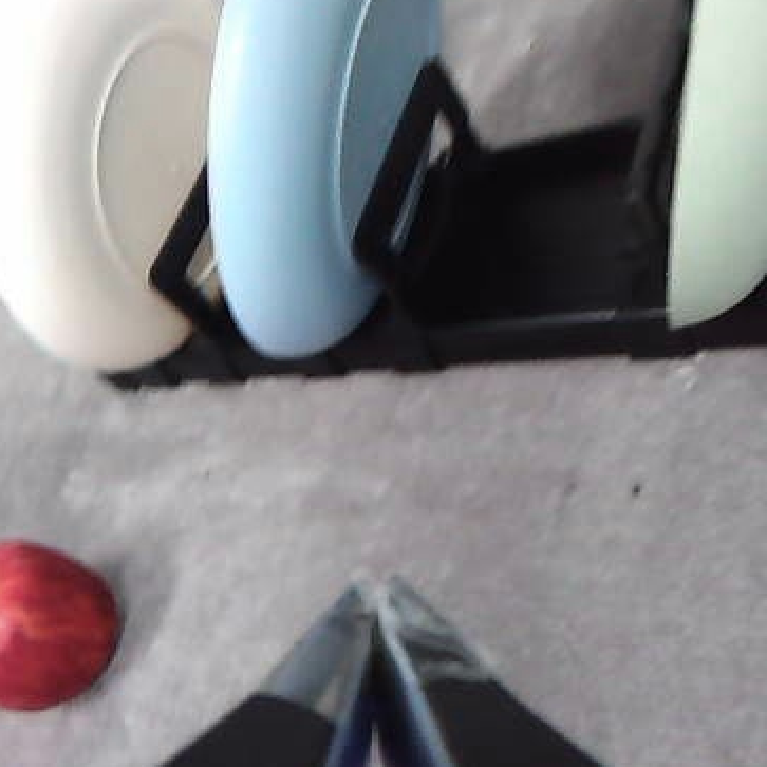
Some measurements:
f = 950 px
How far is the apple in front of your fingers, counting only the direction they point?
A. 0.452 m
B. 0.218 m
B. 0.218 m
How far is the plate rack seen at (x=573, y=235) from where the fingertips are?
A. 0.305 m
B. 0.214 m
A. 0.305 m
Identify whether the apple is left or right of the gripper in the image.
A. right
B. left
B. left
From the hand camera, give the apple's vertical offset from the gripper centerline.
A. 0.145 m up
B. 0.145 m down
B. 0.145 m down
